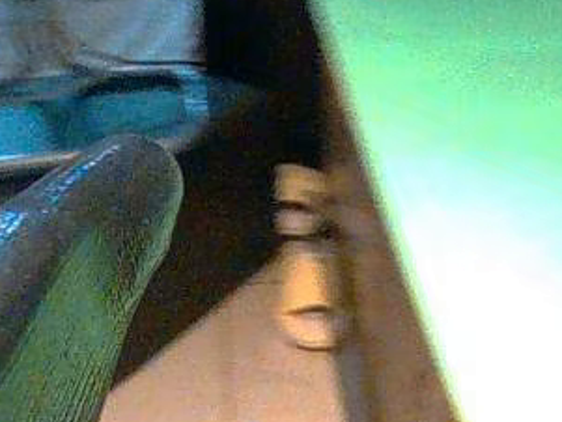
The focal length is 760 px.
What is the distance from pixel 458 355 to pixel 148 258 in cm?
28.6

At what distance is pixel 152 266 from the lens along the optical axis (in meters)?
0.102

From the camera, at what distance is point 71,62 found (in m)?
0.908

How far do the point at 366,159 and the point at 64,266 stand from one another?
426 mm

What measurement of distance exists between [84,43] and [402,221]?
58.1cm

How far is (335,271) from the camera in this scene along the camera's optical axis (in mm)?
1053

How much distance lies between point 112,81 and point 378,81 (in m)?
0.521

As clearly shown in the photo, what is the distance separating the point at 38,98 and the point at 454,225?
678 millimetres

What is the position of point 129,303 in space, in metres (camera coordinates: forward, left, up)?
(0.094, 0.018, -0.011)

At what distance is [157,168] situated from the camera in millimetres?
99

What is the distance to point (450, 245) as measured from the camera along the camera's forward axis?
42.1 centimetres

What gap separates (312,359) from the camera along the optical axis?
1.017 m

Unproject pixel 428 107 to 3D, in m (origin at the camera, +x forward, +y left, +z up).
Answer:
(0.543, -0.109, 0.075)

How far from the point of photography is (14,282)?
0.229 feet

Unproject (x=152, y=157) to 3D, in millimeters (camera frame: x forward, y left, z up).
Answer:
(100, 17, 7)

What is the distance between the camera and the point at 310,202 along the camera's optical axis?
1.145 metres

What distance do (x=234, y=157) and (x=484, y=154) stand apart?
0.512 meters

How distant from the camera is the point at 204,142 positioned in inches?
35.78
